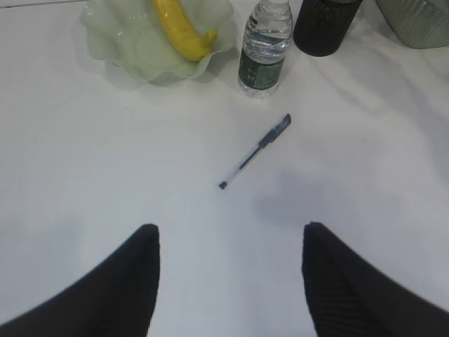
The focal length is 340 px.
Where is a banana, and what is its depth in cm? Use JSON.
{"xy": [193, 45], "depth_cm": 48.8}
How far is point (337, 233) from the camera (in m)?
0.44
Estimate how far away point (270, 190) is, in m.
0.46
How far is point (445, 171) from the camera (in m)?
0.48
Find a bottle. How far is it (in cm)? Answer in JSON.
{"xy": [267, 38], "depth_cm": 41.4}
